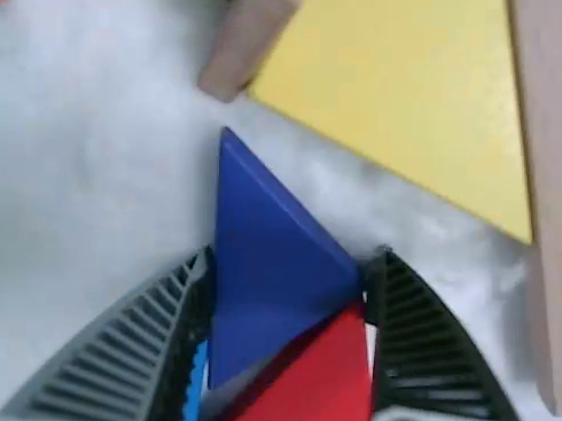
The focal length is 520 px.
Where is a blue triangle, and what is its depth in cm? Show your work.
Position in the image: (286, 277)
Edge pixels: (216, 258), (357, 266)
Size in the image = sqrt((357 - 216)**2 + (266 - 258)**2) = 141 px
Physical size ~ 3.1 cm
Distance from the camera = focal length * physical size / size in the image = 520 * 3.1 / 141 = 11.4 cm
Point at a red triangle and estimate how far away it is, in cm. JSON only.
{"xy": [309, 403], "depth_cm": 12.8}
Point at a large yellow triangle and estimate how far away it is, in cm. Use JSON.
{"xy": [392, 62], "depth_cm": 8.9}
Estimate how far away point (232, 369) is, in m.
0.128
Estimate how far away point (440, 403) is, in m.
0.085
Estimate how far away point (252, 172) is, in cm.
10.3
